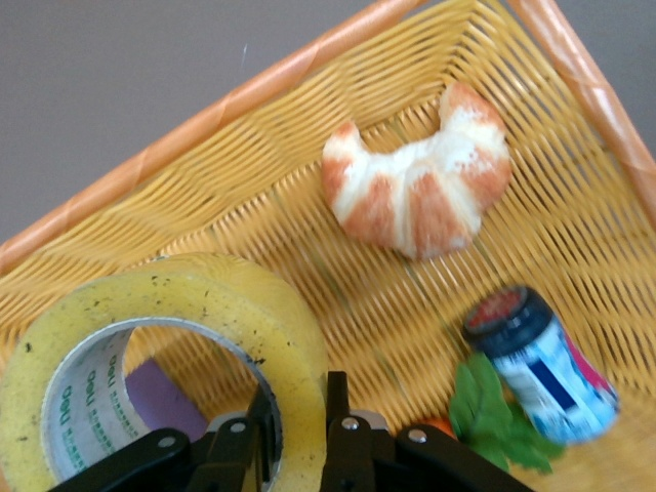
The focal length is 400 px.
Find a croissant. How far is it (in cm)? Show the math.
Position in the image: (415, 200)
Endpoints: (332, 212), (506, 147)
Size in pixels = sqrt((506 - 332)^2 + (212 - 147)^2) = 186 px
Actual size ≈ 9.4 cm
Depth = focal length * actual size / size in pixels = 400 * 9.4 / 186 = 20.2 cm
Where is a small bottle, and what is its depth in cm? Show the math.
Position in the image: (568, 400)
Endpoints: (513, 390), (572, 343)
Size in pixels = sqrt((572 - 513)^2 + (390 - 343)^2) = 75 px
Actual size ≈ 4.0 cm
Depth = focal length * actual size / size in pixels = 400 * 4.0 / 75 = 21.3 cm
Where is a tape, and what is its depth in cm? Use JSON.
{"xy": [69, 414], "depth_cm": 13.2}
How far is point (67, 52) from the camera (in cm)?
25.4
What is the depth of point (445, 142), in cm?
20.0
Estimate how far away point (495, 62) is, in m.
0.19
